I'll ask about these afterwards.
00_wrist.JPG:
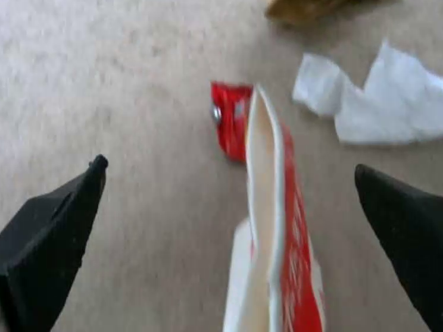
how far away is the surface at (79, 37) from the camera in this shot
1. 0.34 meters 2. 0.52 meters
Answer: 1
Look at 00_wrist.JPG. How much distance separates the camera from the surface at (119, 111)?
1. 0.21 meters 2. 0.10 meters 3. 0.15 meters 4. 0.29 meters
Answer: 4
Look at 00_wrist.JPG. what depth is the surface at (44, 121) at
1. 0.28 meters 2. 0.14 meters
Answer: 1
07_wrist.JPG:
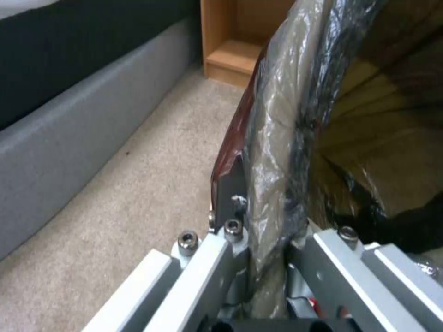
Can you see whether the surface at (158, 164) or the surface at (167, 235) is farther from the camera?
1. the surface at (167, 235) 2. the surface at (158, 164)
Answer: 2
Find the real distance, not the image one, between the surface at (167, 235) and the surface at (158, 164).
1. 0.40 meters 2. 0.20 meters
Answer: 2
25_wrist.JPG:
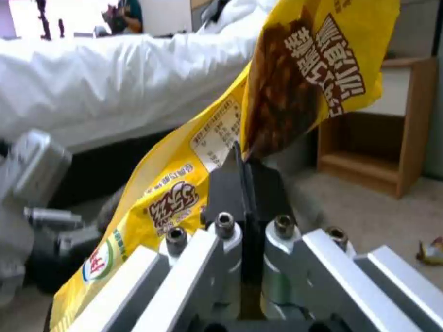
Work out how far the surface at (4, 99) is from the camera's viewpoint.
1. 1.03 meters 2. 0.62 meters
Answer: 2
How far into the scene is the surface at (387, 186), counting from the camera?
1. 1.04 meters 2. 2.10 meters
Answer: 1
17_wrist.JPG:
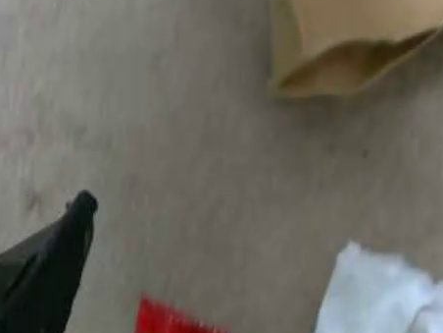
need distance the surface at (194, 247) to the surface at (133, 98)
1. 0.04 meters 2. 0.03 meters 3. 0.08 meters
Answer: 3
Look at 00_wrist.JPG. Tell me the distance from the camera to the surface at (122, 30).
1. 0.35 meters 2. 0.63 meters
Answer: 1
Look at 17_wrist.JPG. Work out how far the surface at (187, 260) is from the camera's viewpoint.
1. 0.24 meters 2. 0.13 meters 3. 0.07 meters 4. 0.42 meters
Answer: 1
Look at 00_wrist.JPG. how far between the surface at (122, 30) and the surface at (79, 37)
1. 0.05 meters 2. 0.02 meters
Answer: 1
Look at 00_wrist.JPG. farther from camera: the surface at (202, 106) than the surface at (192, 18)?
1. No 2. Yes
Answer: 1
